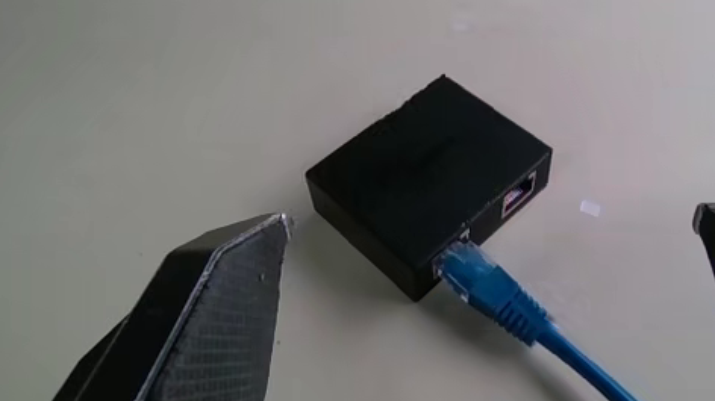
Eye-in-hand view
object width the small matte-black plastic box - 6.0 cm
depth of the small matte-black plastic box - 17.3 cm
